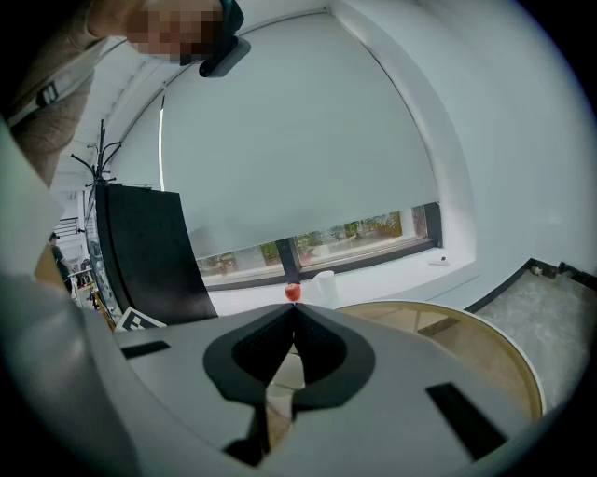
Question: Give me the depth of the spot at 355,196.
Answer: 24.6 inches

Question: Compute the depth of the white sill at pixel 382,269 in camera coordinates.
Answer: 26.6 inches

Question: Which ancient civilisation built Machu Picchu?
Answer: The Inca civilisation built Machu Picchu in the 15th century.

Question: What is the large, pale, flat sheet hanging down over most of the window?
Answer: A roller blind

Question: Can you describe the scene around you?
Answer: I'm looking past my gripper at a round table with a small red object and a white item beyond the jaws. Behind them is a window mostly covered by a large pale blind, with a tall black piece of furniture and a coat stand to the left. A person's arm reaches in at the top left, and the walls are white with a grey floor to the right.

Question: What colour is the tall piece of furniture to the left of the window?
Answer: Black

